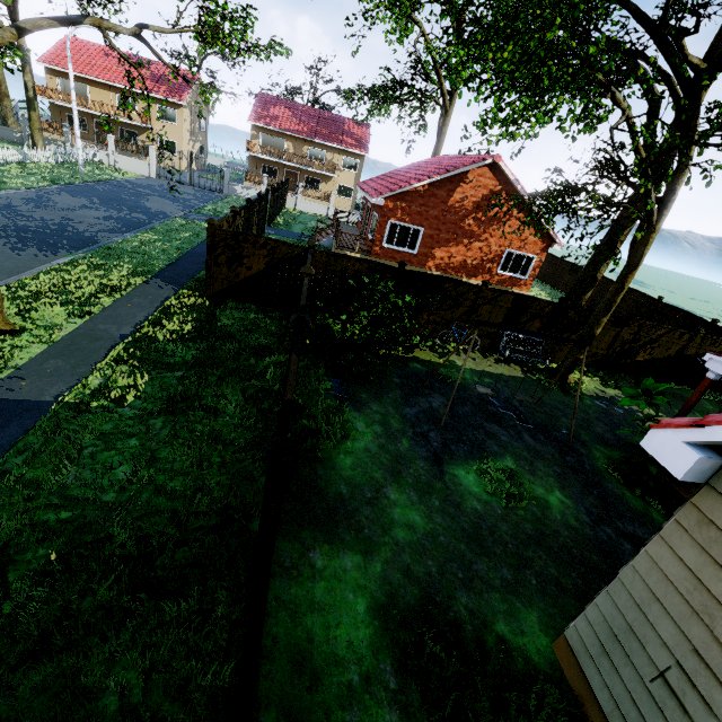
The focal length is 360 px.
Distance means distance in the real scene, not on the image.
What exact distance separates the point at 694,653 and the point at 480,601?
2358 mm

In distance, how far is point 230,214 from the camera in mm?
12875

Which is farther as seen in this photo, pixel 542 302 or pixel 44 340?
pixel 542 302

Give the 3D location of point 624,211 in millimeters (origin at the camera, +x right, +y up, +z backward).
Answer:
(10997, 6240, -15070)

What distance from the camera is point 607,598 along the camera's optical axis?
4160 millimetres

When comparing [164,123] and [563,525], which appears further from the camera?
[164,123]

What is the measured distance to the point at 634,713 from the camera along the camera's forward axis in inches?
145

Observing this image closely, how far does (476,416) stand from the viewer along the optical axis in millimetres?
9430

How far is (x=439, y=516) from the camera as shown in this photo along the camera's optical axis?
6.21m

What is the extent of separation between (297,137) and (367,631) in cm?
4689

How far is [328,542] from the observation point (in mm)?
5273

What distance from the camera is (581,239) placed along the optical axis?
15.3 m

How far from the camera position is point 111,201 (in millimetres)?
21219

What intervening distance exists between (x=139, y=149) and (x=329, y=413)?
44978mm

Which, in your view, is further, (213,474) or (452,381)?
(452,381)

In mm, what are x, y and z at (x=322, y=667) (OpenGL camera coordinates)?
(-424, -3339, -3936)

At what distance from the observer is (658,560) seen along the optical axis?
12.1 ft

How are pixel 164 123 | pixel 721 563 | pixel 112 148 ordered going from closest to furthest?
1. pixel 721 563
2. pixel 112 148
3. pixel 164 123

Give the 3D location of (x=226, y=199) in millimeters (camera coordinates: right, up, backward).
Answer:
(-11647, 13986, -31188)

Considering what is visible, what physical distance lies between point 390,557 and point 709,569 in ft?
11.5

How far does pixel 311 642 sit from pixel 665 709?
11.5 feet

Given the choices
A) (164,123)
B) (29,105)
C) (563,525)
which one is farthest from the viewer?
(164,123)

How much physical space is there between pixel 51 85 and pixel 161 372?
48650mm
